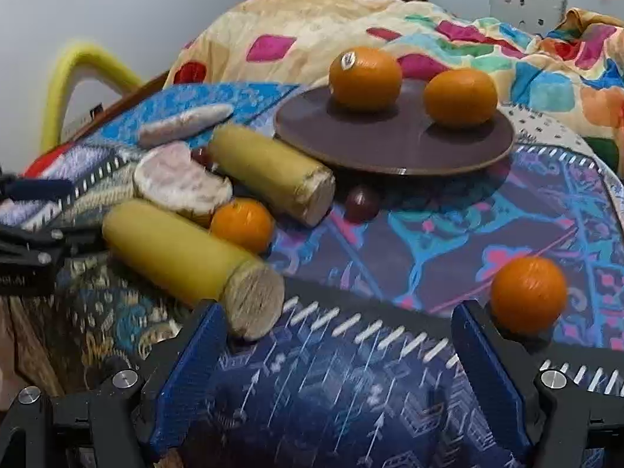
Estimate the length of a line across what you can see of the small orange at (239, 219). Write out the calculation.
Physical span ≈ 3.3 cm
Endpoints: (217, 209), (273, 235)
Apparent span = √((273 - 217)² + (235 - 209)²) = 62 px
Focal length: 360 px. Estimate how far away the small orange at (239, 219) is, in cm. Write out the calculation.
Depth = focal length × physical span / apparent span = 360 × 3.3 / 62 = 19.2 cm
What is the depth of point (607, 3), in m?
1.330
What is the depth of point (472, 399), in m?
0.124
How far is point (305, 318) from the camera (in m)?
0.158
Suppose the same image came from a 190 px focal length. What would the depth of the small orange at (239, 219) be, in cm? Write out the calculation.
Depth = focal length × physical span / apparent span = 190 × 3.3 / 62 = 10.1 cm
